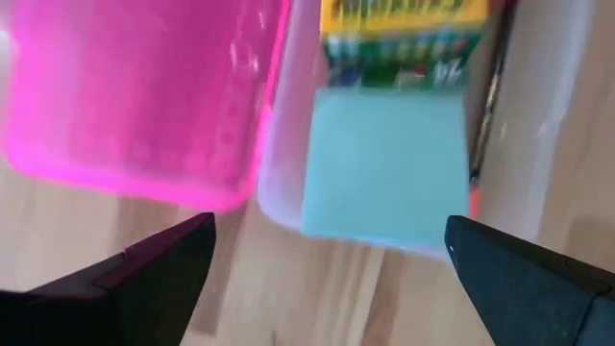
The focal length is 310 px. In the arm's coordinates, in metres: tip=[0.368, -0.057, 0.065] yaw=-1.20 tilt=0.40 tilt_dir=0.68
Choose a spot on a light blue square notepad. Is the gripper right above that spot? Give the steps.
Light blue square notepad: at (387, 187)
Going straight down, the gripper lands at: (342, 220)
Gap right in the picture ≈ 0.021 m
Gap up in the picture ≈ 0.015 m
Picture right, in the arm's axes = (cos(yaw), sin(yaw)) = (cos(-1.20), sin(-1.20)) = (0.362, -0.932)
Picture up, in the arm's axes = (-sin(yaw), cos(yaw)) = (0.932, 0.362)
Move = gap right * picture right + gap up * picture up = 0.021 * (0.362, -0.932) + 0.015 * (0.932, 0.362) = (0.022, -0.014) m
Target = tip + move = (0.368, -0.057) + (0.022, -0.014) = (0.390, -0.071) m
Length of the move = sqrt(0.022^2 + (-0.014)^2) = 0.026 m
Lined up (within 0.02 m)? 0.026 >= 0.02, so no
